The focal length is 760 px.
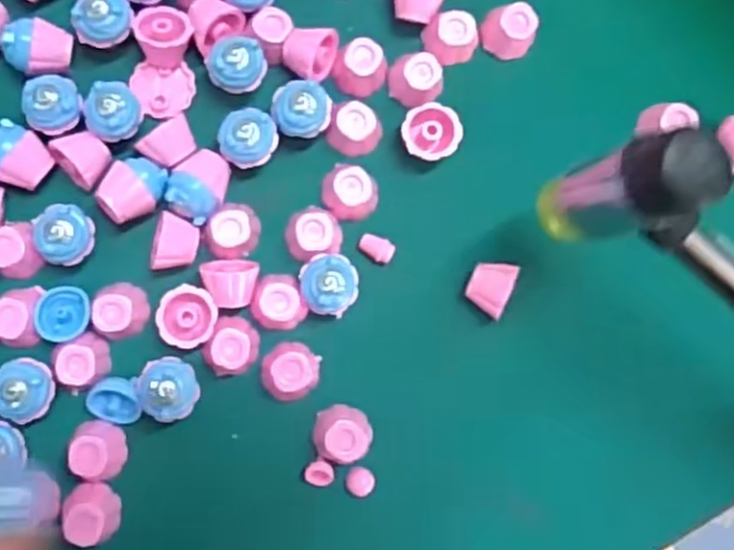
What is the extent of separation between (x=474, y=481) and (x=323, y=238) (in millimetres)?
103

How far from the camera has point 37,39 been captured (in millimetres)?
255

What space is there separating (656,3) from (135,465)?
0.866 ft

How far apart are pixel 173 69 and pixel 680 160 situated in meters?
0.17

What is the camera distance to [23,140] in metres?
0.25

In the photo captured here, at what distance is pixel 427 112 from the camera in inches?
10.88

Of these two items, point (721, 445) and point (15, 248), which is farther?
point (721, 445)

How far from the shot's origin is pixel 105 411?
26.4 cm

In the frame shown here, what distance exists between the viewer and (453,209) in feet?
0.95

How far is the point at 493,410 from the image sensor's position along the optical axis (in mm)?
285

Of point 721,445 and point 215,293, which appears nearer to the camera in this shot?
point 215,293

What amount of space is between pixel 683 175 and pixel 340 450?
0.14 m

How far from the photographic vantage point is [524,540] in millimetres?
281

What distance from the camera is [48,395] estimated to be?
251mm

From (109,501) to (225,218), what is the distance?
0.346ft

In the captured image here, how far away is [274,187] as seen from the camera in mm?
280

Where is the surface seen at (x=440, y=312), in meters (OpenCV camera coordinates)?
(0.026, 0.014, 0.285)

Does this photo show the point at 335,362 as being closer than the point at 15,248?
No

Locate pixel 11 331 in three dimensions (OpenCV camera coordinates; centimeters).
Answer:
(-12.2, 1.9, 25.3)

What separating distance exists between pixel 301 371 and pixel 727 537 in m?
0.96

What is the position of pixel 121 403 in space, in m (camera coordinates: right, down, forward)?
(-0.085, 0.044, 0.261)
